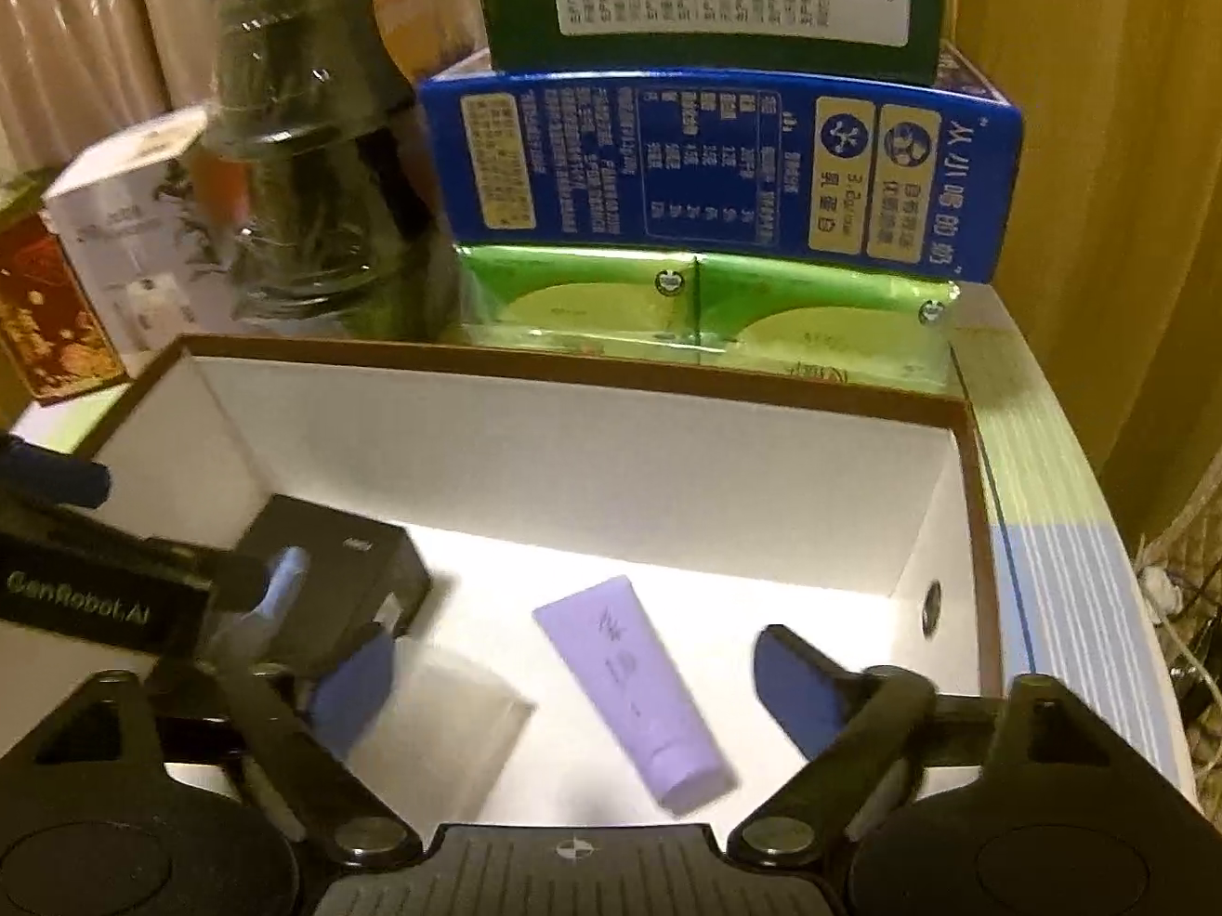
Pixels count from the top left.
[request] Would you say the purple tube at [603, 636] is wider than 0.016m? (Y/N)
[reply] Y
[request] I'd like the distance from the camera to the black product box at [366, 582]. Use m. Round it. Leave out the unit.
[reply] 0.27
[request] Give the depth of the purple tube at [603, 636] relative to the camera. Use m. Round it. Leave out the unit.
[reply] 0.28
